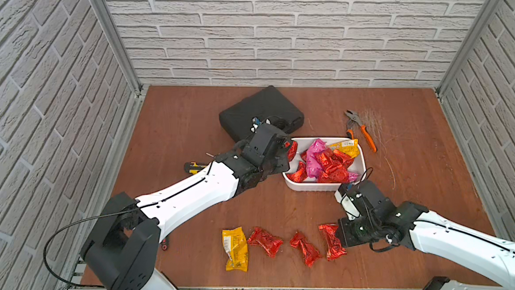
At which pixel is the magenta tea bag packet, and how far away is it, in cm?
(317, 145), 98.1 cm
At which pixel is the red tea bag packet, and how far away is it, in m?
(271, 244), 0.827 m
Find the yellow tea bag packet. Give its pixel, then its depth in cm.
(235, 242), 81.2 cm
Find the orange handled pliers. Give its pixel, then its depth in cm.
(353, 117), 113.6 cm
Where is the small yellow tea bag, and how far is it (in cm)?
(349, 146), 97.0 cm
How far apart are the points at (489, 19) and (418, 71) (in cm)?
27.9
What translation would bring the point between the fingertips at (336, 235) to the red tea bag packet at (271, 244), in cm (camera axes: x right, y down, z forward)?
-17.3, 1.7, -2.3
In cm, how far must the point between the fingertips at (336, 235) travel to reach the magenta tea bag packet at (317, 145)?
26.3
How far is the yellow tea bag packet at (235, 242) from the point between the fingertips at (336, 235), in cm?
26.6
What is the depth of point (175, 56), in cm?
116.2
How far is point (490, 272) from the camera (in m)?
0.485
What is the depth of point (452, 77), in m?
1.189
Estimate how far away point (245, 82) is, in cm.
125.1
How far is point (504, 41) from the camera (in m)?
0.943
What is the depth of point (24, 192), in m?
0.706
